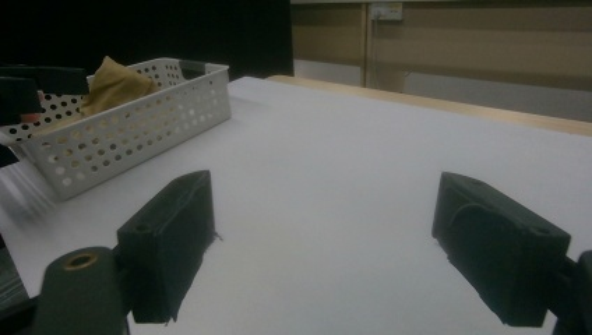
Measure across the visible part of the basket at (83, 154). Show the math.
True size ≈ 28.2 cm
Edges: (30, 160), (223, 65)
Size in the image = √((223 - 30)² + (160 - 65)²) = 215 px
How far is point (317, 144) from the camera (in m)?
0.409
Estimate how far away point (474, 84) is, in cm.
138.1
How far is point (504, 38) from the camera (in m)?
1.247
